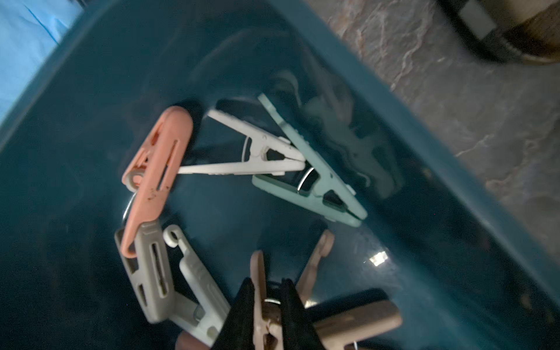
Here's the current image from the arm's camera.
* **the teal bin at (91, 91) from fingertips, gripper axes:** left 0.065 m, up 0.082 m, forward 0.013 m
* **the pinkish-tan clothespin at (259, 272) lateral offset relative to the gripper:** left 0.006 m
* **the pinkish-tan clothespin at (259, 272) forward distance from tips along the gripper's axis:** 0.012 m
